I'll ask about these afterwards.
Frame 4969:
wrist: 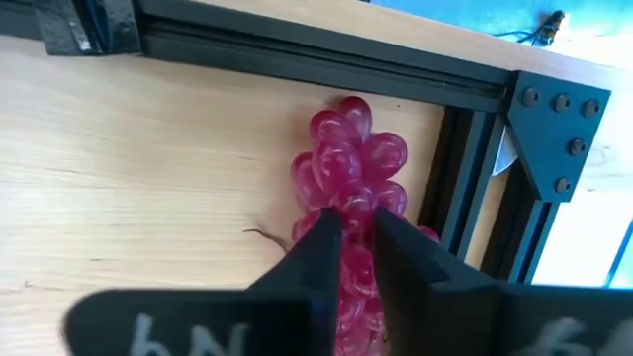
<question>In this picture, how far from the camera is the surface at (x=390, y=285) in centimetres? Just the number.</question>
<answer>8.1</answer>
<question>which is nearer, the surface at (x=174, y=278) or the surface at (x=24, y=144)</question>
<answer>surface at (x=24, y=144)</answer>
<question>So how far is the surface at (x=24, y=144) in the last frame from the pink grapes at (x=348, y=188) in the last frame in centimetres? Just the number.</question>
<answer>11.4</answer>
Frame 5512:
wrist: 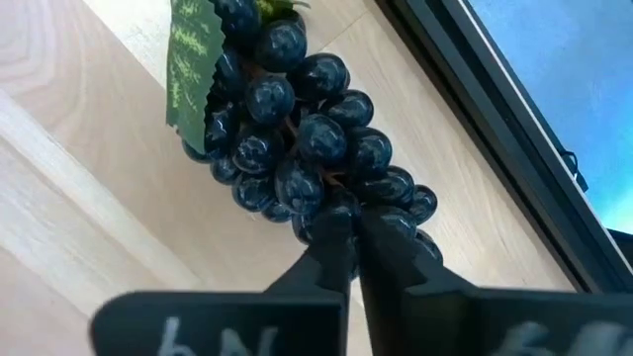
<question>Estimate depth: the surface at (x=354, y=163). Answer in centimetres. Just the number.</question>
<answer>11.2</answer>
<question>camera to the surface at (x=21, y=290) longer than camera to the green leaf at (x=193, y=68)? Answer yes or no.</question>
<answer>yes</answer>
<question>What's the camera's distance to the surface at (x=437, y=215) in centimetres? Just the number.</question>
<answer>16.4</answer>
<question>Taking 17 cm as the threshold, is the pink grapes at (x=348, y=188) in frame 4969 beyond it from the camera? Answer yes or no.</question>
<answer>no</answer>
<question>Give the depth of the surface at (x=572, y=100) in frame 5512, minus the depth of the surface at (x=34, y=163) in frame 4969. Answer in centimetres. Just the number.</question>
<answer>5.4</answer>
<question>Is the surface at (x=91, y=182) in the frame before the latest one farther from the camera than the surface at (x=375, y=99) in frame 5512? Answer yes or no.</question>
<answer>no</answer>
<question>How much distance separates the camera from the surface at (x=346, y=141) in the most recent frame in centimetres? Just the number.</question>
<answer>11.0</answer>
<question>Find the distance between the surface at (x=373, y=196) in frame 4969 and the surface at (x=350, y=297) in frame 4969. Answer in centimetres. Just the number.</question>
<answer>3.7</answer>
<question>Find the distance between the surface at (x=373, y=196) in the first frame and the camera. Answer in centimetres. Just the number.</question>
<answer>11.2</answer>
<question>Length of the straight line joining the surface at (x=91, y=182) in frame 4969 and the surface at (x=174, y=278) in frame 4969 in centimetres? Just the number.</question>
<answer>5.1</answer>
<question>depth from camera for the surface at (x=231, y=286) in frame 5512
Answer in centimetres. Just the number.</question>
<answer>15.1</answer>
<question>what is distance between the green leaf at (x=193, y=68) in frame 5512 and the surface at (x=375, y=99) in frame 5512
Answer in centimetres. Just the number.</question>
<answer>8.5</answer>
